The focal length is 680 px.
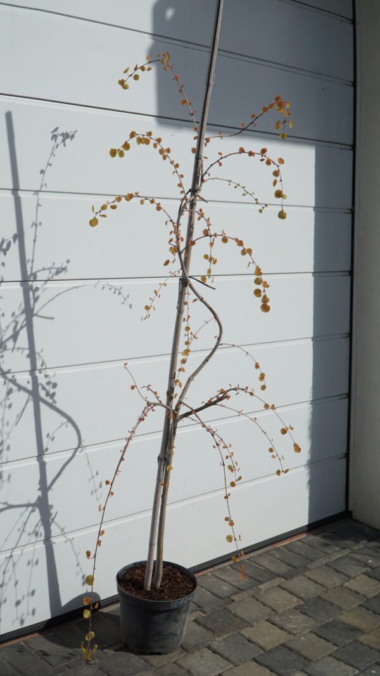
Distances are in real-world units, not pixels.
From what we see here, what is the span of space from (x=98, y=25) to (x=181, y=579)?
2.26m

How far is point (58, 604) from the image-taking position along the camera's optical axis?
2.83 m

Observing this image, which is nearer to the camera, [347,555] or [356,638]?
[356,638]

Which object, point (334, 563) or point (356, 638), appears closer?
point (356, 638)

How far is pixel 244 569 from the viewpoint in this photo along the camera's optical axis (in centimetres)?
335

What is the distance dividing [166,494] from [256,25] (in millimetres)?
2221

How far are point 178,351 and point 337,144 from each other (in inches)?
59.7

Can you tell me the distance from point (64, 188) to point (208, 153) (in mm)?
764

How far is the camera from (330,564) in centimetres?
343

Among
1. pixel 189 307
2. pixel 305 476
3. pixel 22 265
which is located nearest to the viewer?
pixel 22 265

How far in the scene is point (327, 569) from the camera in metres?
3.37

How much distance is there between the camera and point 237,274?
330 centimetres

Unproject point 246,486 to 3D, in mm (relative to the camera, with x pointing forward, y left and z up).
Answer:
(3463, -286, -754)

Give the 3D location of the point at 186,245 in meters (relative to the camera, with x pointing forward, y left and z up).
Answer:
(2.53, 0.01, 0.34)

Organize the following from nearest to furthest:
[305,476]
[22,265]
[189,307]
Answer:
[22,265] < [189,307] < [305,476]

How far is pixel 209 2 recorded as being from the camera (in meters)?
3.04

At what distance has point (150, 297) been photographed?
9.75 ft

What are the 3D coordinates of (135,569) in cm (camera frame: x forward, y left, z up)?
(284, 23, -97)

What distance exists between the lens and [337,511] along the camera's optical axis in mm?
3973

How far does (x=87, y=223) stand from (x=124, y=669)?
173cm

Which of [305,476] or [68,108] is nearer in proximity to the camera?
[68,108]

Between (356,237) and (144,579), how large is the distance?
7.18 ft

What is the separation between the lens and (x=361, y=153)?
147 inches
